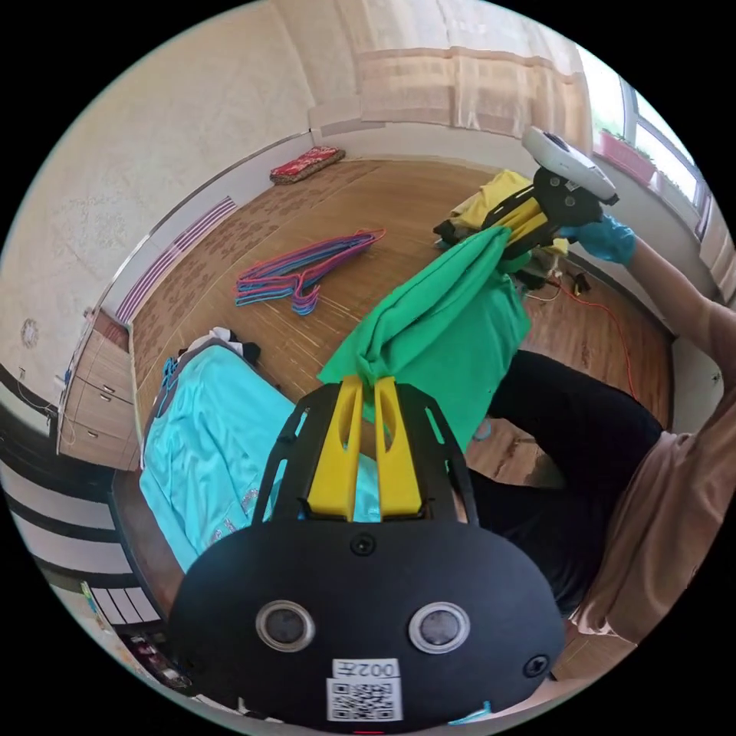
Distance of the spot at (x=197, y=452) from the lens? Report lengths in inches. 14.9 in
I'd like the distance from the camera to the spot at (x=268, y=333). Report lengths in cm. 54.9 cm
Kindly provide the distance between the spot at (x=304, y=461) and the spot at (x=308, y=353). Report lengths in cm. 44.5 cm
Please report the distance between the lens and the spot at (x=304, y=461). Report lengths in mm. 73 mm
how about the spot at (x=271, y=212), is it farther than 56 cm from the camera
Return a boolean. True
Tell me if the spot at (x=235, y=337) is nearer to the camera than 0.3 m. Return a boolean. False
